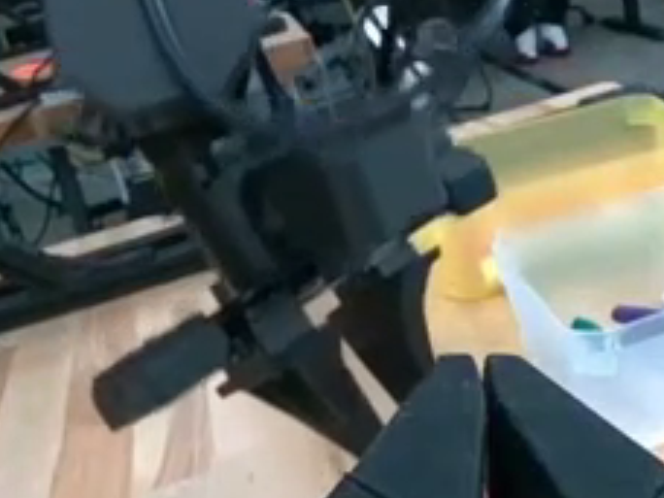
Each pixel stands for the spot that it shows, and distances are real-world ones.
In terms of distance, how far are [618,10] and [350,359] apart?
4.620 meters

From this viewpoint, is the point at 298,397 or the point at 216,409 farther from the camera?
the point at 216,409

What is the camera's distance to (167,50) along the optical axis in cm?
28.0

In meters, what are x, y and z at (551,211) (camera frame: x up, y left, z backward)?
(0.023, -0.132, -0.557)

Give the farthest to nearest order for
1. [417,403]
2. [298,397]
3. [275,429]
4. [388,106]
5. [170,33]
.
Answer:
[275,429] → [298,397] → [388,106] → [170,33] → [417,403]

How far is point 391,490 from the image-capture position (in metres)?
0.072

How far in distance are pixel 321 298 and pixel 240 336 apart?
0.200 ft

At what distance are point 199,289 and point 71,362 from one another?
0.110m

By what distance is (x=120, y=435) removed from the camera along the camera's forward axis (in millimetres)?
541

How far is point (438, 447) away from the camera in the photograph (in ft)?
0.263

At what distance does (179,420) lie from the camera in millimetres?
541

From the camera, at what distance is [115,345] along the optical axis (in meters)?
0.662

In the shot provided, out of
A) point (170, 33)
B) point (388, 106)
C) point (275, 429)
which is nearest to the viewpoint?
point (170, 33)

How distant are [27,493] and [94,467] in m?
0.036

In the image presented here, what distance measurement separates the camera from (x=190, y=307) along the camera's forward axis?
0.688 metres

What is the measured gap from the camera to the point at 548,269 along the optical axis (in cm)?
51.5

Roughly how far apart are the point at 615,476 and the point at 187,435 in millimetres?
466

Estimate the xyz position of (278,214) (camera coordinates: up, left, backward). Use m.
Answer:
(0.013, 0.019, -0.349)

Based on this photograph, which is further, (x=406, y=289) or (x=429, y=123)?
(x=406, y=289)

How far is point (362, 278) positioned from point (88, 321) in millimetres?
385

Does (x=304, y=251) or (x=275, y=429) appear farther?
(x=275, y=429)

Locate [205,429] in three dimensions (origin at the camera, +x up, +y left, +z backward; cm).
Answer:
(-9.8, 6.8, -52.3)

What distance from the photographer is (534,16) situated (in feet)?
14.750
